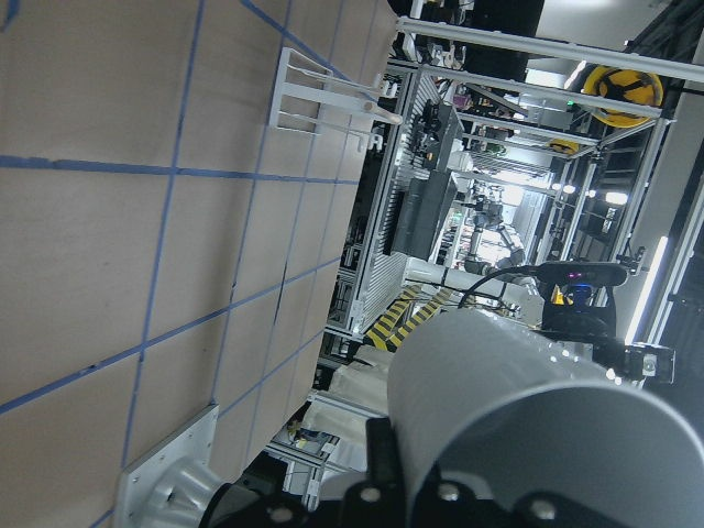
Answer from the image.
Distance of the spot at (279, 333) from the lens, in inches? Answer in a sentence.
The camera's distance to the spot at (279, 333) comes out to 48.5 inches.

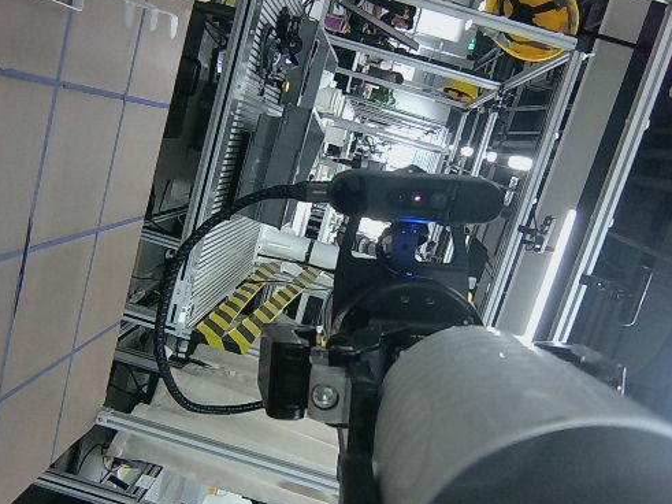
Distance of the spot at (36, 143) from the lens, in inches? Answer in a sentence.
The camera's distance to the spot at (36, 143) comes out to 33.6 inches.

